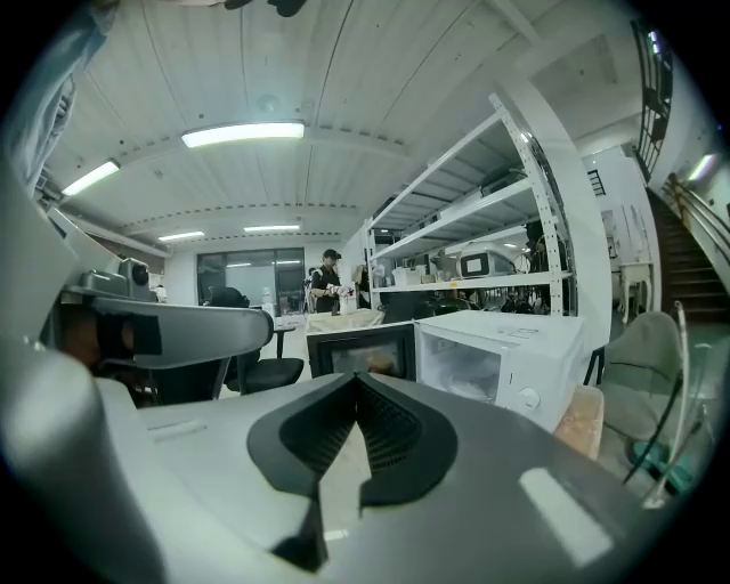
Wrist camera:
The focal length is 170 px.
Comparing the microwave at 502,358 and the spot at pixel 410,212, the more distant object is the spot at pixel 410,212.
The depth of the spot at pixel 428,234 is 1.26 m.
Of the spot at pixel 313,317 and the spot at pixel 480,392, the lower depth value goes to the spot at pixel 480,392.
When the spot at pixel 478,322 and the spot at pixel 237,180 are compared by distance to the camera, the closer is the spot at pixel 478,322.
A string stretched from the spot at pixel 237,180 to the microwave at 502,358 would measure 3.38 m.
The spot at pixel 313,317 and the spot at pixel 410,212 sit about 1.58 m from each other.
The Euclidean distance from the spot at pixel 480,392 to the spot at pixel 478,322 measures 0.21 m.
